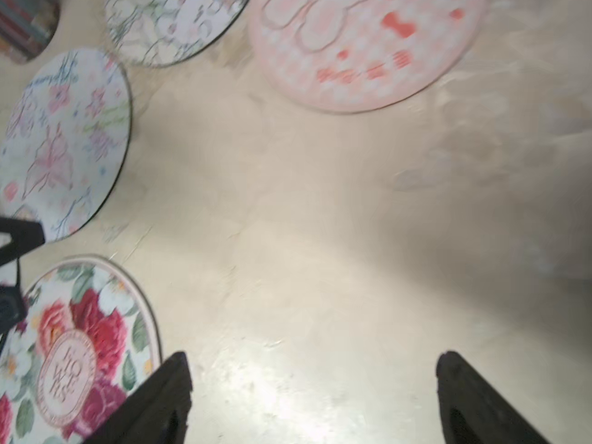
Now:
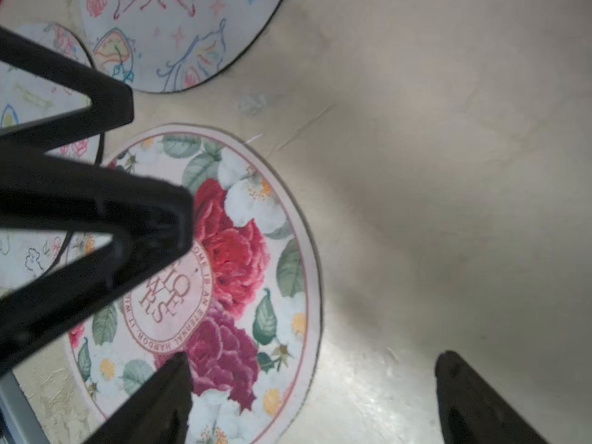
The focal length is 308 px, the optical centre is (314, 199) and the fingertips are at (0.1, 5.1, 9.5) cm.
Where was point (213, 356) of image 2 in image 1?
[100, 411]
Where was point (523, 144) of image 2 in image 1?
[244, 223]
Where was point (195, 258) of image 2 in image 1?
[83, 345]
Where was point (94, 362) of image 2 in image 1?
out of view
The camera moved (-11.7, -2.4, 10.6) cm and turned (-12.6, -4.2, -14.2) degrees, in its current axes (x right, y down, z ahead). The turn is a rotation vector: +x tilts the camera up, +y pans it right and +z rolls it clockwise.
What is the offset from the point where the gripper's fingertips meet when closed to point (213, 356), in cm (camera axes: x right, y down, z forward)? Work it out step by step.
In image 1: (100, 411)
Lens distortion: small
Corrected for the turn = (100, 411) rotated by (12.6, 4.2, 14.2) degrees = (119, 271)
Disparity in x = 119 - 213 = -94 px
Pixels from centre = 119 - 314 = -195 px
Depth = (focal length * move right - pixels from centre * move ahead) / disparity = (308 * (-11.7) - (-195) * 10.6) / (-94) = (-3603.6 - (-2067)) / (-94) = -1536.6 / (-94) = 16.3 cm
Right of the camera: about -5.4 cm
Down from the camera: about 7.7 cm
From the fingertips = (right, down, depth) - fingertips = (-5.4, 7.7, 16.3) - (0.1, 5.1, 9.5) = (-5.5, 2.6, 6.8) cm
If I closed now, would that point be between the fingertips? no
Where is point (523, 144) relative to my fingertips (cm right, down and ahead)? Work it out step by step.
In image 1: (244, 223)
Lens distortion: small
Corrected for the turn = (244, 223) rotated by (12.6, 4.2, 14.2) degrees = (271, 141)
Disparity in x = 271 - 523 = -252 px
Pixels from centre = 271 - 314 = -43 px
Depth = (focal length * move right - pixels from centre * move ahead) / disparity = (308 * (-11.7) - (-43) * 10.6) / (-252) = (-3603.6 - (-455.8)) / (-252) = -3147.8 / (-252) = 12.5 cm
Right of the camera = (x - centre x) * depth / focal length = (523 - 314) * 12.5 / 308 = 8.5 cm
Down from the camera = (y - centre y) * depth / focal length = (144 - 199) * 12.5 / 308 = -2.2 cm
From the fingertips = (right, down, depth) - fingertips = (8.5, -2.2, 12.5) - (0.1, 5.1, 9.5) = (8.4, -7.3, 3.0) cm
If I closed now, would that point be between the fingertips? no
